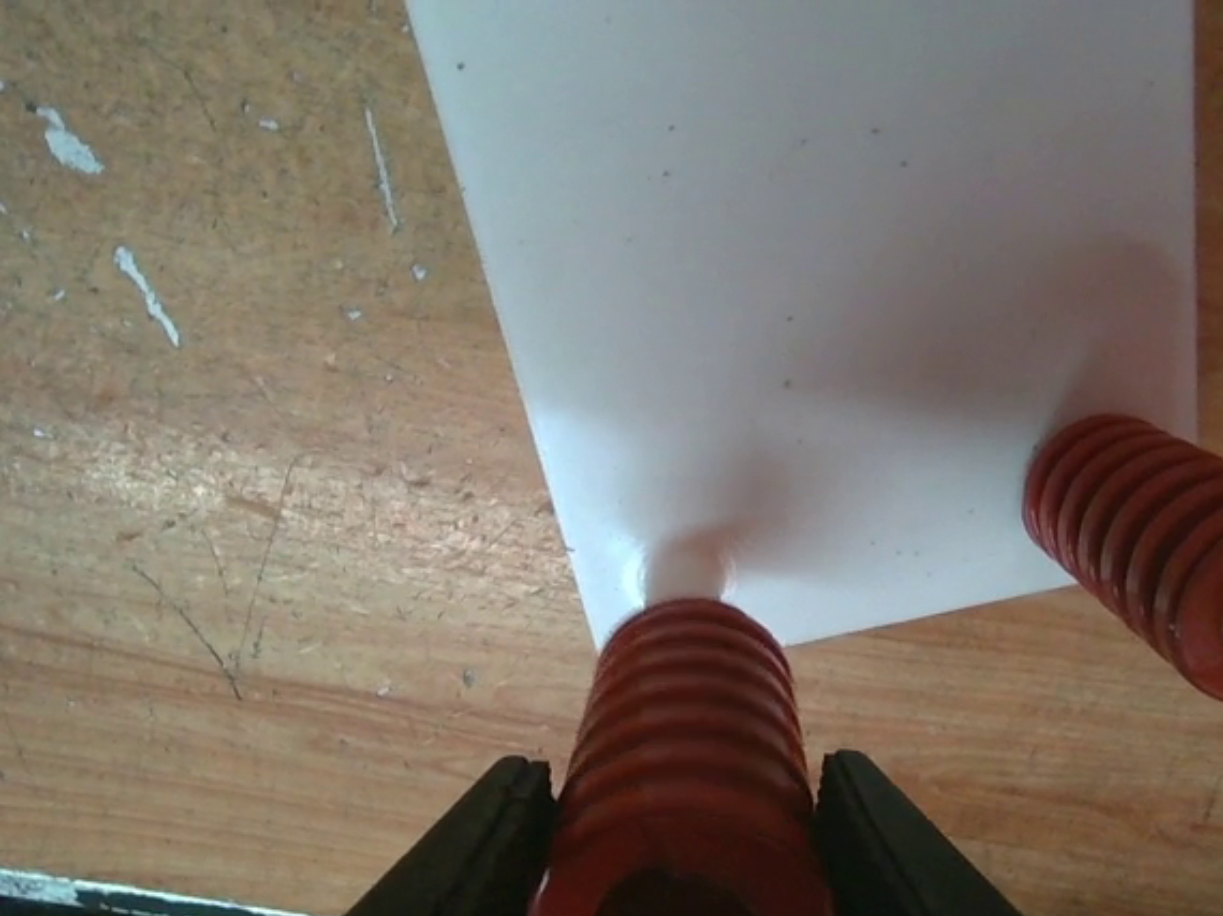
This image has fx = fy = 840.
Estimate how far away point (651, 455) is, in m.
0.152
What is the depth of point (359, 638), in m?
0.181
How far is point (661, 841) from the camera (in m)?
0.076
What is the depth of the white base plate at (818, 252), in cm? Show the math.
Real span ≈ 12.1 cm
Edges: (501, 319), (1194, 319)
Span in pixels = 1194 - 501 = 693 px
Distance = focal length * real span / span in pixels = 840 * 12.1 / 693 = 14.7 cm
